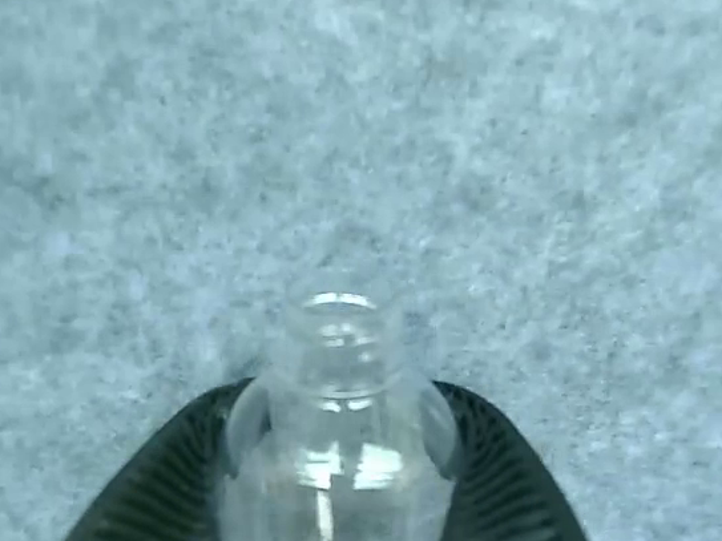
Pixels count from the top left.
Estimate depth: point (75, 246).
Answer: approx. 11.5 centimeters
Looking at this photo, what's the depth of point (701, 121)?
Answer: approx. 11.3 centimeters
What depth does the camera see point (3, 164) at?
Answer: approx. 11.0 centimeters
